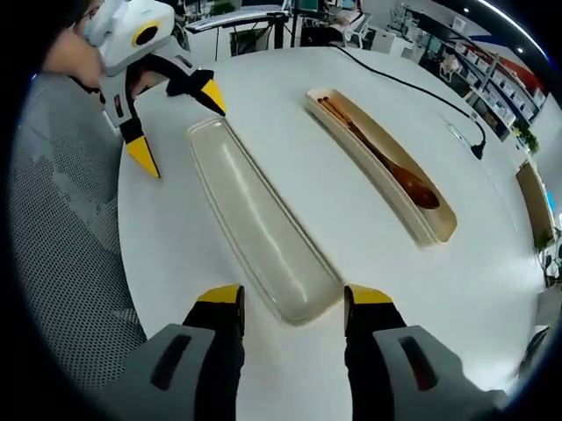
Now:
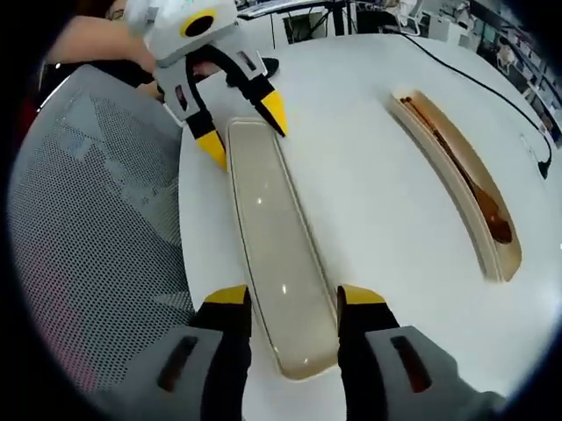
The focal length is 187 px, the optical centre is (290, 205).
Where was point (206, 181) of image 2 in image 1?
[142, 187]
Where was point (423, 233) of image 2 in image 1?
[342, 210]
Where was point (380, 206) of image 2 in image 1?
[295, 191]
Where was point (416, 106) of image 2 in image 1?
[332, 103]
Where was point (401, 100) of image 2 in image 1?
[318, 100]
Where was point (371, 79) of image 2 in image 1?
[293, 86]
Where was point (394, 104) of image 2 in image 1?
[311, 104]
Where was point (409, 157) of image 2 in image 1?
[323, 147]
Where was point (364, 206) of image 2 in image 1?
[280, 192]
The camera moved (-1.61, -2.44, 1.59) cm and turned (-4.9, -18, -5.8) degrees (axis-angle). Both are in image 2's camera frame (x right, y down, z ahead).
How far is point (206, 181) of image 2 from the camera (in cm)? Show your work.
Same point in image 1: (142, 187)
Lens distortion: too large to triangulate
Estimated depth ≈ 19.1 cm
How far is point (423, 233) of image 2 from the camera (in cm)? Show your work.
Same point in image 1: (342, 210)
Lens distortion: too large to triangulate
Estimated depth ≈ 12.4 cm
